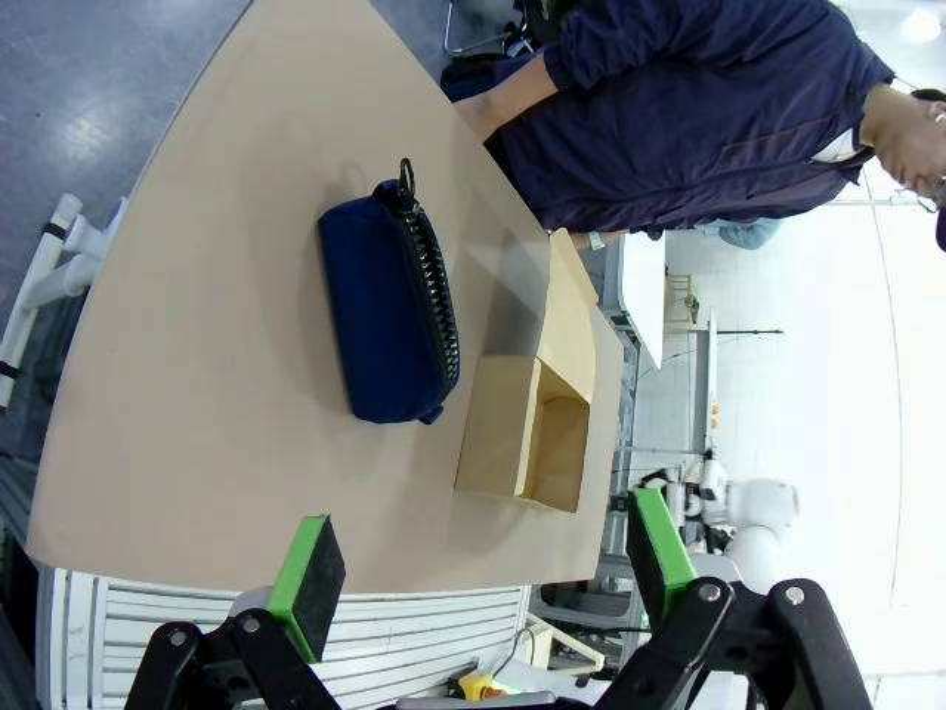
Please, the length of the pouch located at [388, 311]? That's around 0.205 m.
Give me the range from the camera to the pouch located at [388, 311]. Roughly 0.461 m from the viewpoint.
